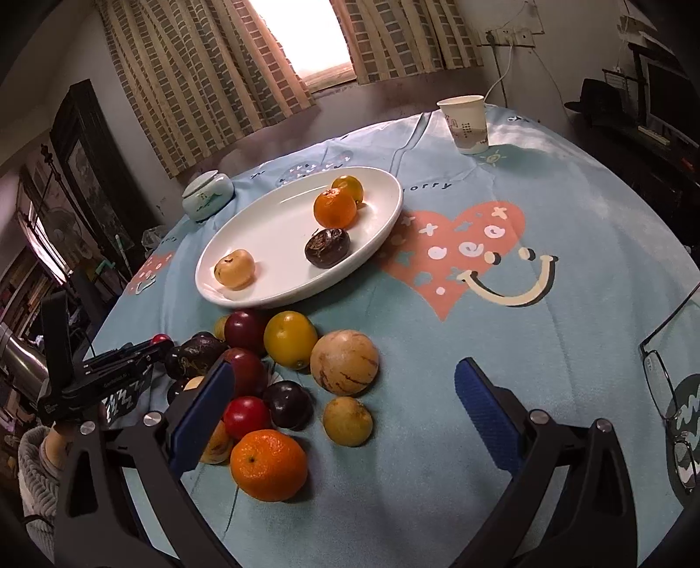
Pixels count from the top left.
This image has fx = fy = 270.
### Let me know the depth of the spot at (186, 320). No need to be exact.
Maybe 29cm.

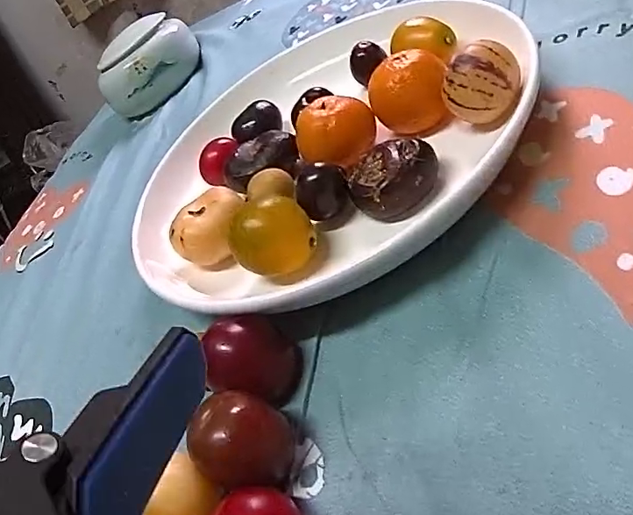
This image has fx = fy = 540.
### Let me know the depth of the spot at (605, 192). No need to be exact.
Maybe 19cm.

